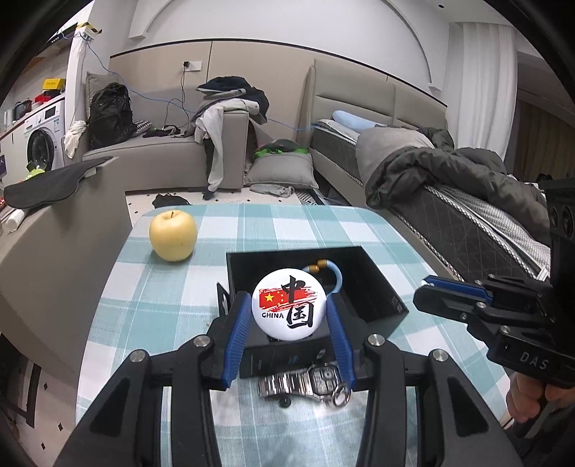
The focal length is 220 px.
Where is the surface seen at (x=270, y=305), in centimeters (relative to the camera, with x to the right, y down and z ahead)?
(-0.9, 3.4, 12.0)

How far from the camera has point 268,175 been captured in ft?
4.589

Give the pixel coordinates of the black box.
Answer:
(381, 295)

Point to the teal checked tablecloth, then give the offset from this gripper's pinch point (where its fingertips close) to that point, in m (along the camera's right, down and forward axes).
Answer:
(150,316), offset (-0.169, 0.054, 0.095)

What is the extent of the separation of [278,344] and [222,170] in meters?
1.183

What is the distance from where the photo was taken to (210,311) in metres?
0.253

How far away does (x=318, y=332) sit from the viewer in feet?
0.651

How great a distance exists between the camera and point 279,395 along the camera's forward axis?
17.3 cm

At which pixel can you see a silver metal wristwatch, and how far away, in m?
[309, 383], 0.184 m

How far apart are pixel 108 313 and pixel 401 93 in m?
2.579

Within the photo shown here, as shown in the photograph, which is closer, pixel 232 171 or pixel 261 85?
pixel 232 171

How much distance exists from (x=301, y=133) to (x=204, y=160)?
38.00 inches

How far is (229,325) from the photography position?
0.088m

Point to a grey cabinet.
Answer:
[53,244]

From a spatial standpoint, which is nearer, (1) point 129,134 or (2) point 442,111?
(1) point 129,134

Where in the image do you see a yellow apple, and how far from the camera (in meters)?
(174, 235), 0.273 meters

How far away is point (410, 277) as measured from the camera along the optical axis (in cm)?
36.1

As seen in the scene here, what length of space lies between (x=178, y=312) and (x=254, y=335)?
100mm

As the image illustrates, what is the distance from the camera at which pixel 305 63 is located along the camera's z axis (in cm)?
143.3

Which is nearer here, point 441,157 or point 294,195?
point 441,157

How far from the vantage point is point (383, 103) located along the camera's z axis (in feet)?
5.478

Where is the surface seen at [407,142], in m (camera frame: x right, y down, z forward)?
(0.530, -0.453, 0.798)
